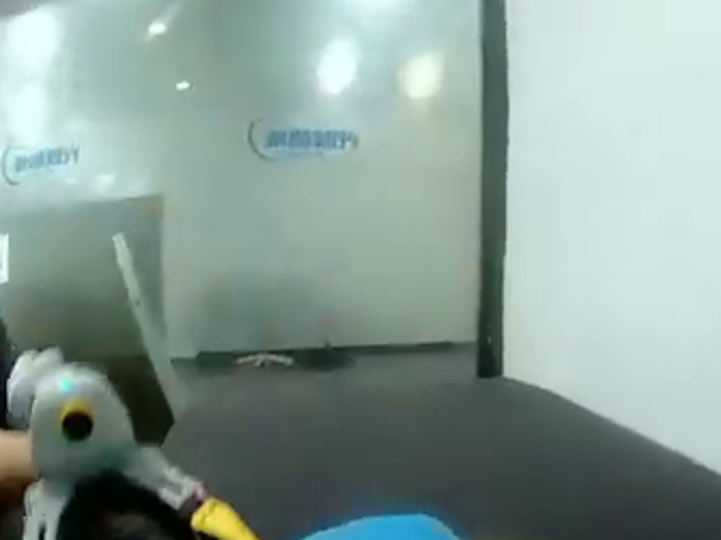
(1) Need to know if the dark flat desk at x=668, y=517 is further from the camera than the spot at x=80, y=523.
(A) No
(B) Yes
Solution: B
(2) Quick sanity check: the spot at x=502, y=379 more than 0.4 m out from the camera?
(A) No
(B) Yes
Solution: B
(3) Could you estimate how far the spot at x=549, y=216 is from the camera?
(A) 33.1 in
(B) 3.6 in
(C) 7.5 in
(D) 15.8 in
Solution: A
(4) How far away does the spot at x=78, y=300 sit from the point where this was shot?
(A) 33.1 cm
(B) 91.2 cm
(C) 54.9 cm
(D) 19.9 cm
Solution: B
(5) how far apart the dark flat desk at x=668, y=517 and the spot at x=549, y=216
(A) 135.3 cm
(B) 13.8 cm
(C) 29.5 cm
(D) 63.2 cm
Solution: D
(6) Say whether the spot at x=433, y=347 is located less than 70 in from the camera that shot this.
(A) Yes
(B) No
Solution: A
